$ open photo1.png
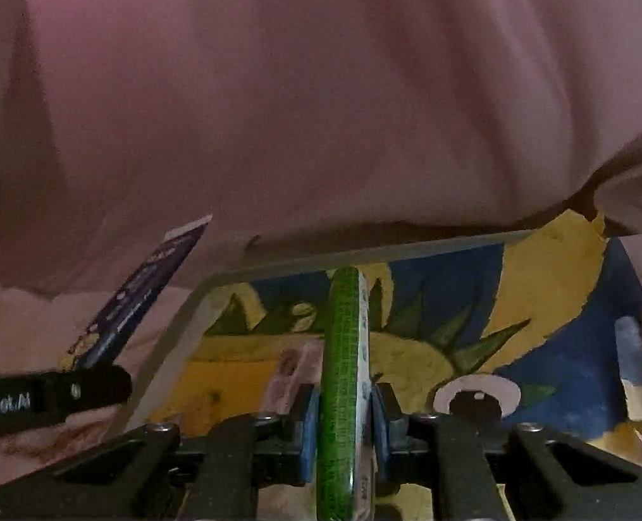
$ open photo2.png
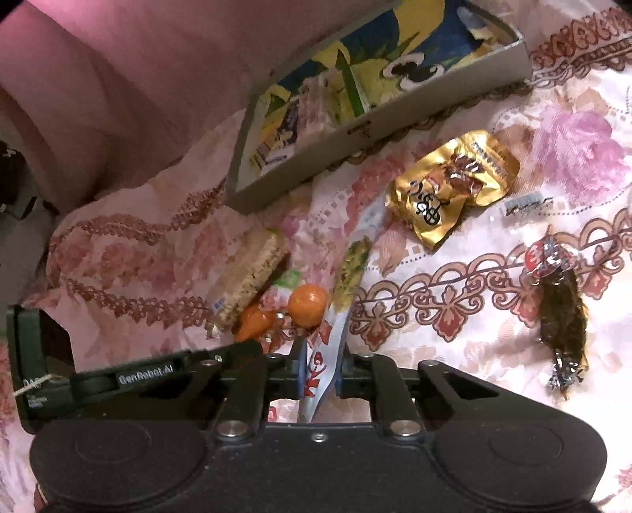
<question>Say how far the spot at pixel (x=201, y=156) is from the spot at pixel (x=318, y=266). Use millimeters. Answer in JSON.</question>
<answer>{"result_mm": 400}</answer>
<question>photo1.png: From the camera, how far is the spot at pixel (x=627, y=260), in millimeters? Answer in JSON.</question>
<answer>{"result_mm": 266}</answer>
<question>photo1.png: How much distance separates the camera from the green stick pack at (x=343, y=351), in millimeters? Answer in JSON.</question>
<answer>{"result_mm": 141}</answer>
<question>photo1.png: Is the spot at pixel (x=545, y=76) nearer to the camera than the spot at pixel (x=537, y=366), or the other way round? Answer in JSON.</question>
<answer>{"result": "spot at pixel (x=537, y=366)"}</answer>
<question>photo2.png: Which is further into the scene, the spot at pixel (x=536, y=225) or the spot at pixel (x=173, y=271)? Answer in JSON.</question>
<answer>{"result": "spot at pixel (x=173, y=271)"}</answer>
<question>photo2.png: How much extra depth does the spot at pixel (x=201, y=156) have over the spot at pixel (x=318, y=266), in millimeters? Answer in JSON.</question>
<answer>{"result_mm": 249}</answer>
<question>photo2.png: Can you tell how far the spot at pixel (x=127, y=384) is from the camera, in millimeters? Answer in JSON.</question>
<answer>{"result_mm": 130}</answer>
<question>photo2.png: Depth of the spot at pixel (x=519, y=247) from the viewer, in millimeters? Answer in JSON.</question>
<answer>{"result_mm": 141}</answer>
